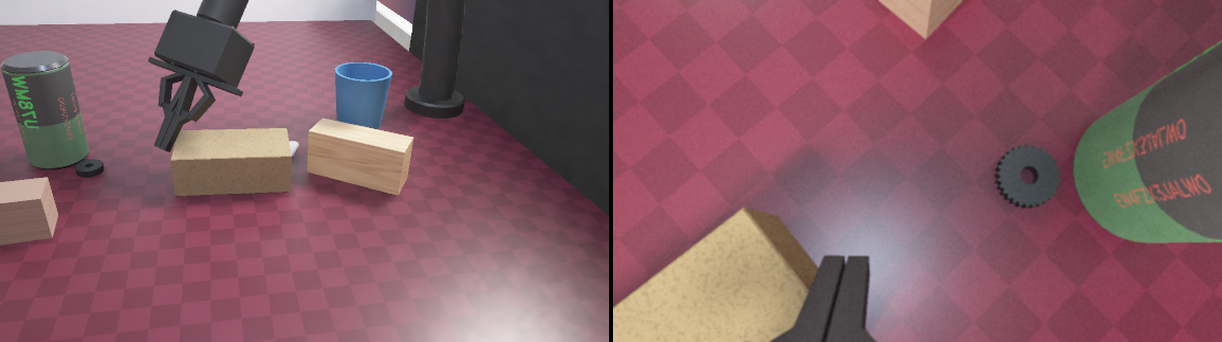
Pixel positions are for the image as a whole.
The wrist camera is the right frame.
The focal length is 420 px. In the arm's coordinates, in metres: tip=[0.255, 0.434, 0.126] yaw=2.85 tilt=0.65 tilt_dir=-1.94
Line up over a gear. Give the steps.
Gear: at (1039, 172)
Spot straight below the gripper: (856, 261)
Error right in the image ≈ 0.085 m
Error up in the image ≈ 0.042 m
Image right, in the arm's axes = (cos(yaw), sin(yaw)) = (cos(2.85), sin(2.85)) = (-0.958, 0.287)
Image up, in the arm's axes = (-sin(yaw), cos(yaw)) = (-0.287, -0.958)
Move = error right * image right + error up * image up = 0.085 * (-0.958, 0.287) + 0.042 * (-0.287, -0.958) = (-0.093, -0.016) m
New position = tip + move = (0.255, 0.434) + (-0.093, -0.016) = (0.162, 0.418) m
Length of the move = sqrt((-0.093)^2 + (-0.016)^2) = 0.094 m
Already lined up (within 0.02 m)? 0.094 >= 0.02, so no
